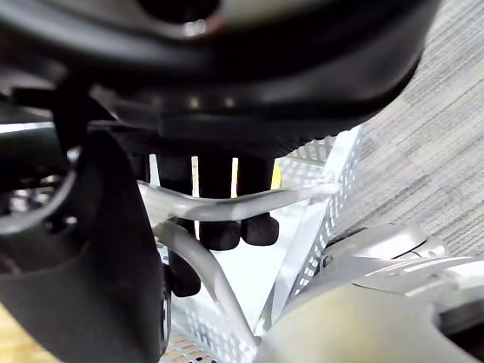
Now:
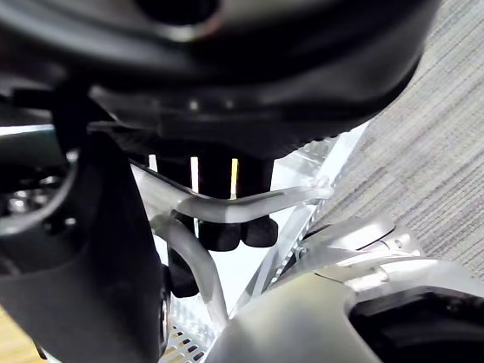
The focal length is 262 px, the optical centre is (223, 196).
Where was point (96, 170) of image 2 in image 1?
on the gripper
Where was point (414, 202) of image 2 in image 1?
[458, 214]
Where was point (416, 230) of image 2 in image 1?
[459, 243]
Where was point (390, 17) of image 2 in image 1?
on the gripper
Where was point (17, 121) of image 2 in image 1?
moved
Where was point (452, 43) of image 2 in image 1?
out of view
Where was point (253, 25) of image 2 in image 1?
on the gripper
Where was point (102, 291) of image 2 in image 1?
on the gripper
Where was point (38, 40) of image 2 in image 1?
on the gripper
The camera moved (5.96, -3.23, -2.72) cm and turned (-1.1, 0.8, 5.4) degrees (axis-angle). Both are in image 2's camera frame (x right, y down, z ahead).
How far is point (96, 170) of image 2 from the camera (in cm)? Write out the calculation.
Match in image 1: it moves with the camera, so can't triangulate
Estimated depth ≈ 4.8 cm
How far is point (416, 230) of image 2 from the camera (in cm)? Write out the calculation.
Match in image 1: (459, 243)
Lens distortion: small
Without the rotation = (459, 243) rotated by (1.1, -0.8, -5.4) degrees = (455, 215)
Shift in x = 455 − 416 = 39 px
Pixels from centre = 455 − 223 = 232 px
Depth = (focal length × move right − pixels from centre × move ahead) ÷ shift = (262 × 5.96 − 232 × (-2.72)) ÷ 39 = (1561.52 − (-631.04)) ÷ 39 = 2192.56 ÷ 39 = 56.2 cm
